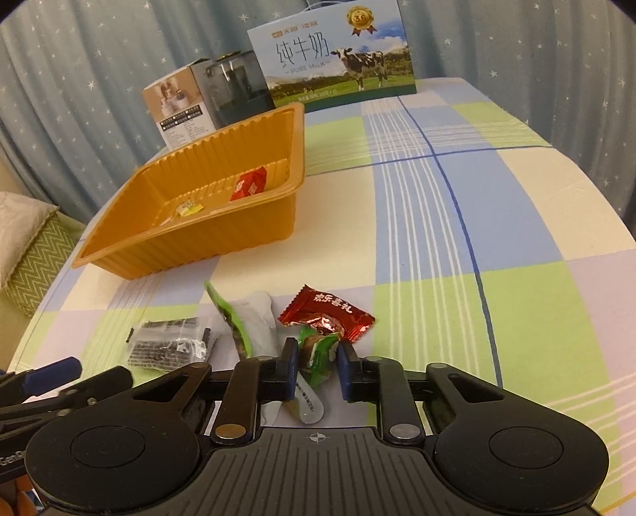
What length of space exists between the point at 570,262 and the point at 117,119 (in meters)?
1.136

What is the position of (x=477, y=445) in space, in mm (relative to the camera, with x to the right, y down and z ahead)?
(34, 36, 48)

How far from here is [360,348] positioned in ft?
0.569

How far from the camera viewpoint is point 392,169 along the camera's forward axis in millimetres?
293

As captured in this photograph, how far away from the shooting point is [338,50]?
1.359 ft

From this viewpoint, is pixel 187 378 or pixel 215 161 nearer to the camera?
pixel 187 378

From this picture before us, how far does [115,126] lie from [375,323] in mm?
1042

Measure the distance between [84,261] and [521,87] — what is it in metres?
0.951

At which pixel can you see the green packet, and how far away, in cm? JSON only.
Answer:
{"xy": [318, 353], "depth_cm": 13.6}

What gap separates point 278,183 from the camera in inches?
12.91

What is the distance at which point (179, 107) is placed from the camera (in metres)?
0.506

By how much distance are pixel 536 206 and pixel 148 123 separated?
39.71 inches

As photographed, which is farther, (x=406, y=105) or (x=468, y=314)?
(x=406, y=105)

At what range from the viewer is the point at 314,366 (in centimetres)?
13.5

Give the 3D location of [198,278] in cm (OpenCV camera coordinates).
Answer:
(-11.0, 0.3, 26.2)

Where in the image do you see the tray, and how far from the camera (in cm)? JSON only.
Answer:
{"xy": [190, 242], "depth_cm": 24.4}

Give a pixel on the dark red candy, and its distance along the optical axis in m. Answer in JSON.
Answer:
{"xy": [327, 317], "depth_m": 0.180}

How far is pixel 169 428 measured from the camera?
0.175 ft

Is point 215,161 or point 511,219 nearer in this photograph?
point 511,219

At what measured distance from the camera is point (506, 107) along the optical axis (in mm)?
582
